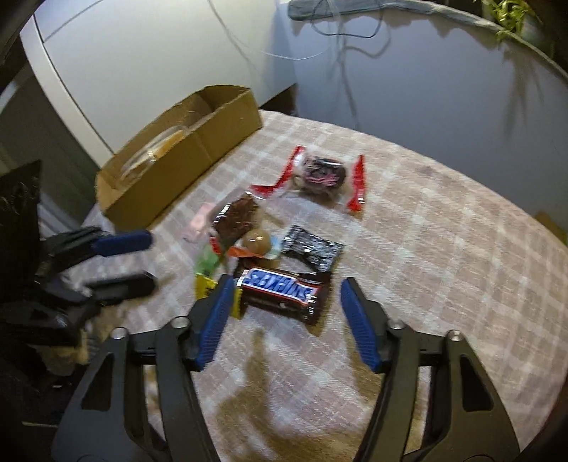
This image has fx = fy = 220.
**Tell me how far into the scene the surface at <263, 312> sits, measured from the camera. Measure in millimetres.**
164

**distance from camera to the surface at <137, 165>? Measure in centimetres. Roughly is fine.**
24

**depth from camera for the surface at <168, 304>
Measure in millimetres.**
182

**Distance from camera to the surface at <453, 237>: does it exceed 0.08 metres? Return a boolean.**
True

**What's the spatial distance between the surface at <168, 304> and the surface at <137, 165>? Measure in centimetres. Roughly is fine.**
19

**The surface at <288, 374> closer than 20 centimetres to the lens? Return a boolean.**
True

